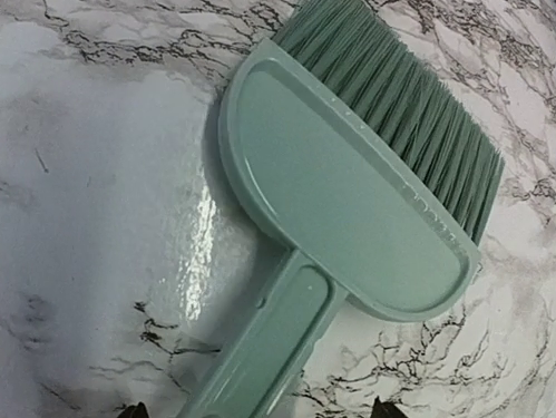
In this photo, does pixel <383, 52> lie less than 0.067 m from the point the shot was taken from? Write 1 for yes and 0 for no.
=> 0
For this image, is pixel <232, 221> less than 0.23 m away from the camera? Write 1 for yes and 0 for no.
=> 1
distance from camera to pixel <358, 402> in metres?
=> 0.137
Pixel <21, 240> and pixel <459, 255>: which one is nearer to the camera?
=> pixel <21, 240>
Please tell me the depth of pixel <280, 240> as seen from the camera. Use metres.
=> 0.121
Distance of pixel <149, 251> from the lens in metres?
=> 0.112
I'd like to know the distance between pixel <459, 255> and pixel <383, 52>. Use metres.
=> 0.095
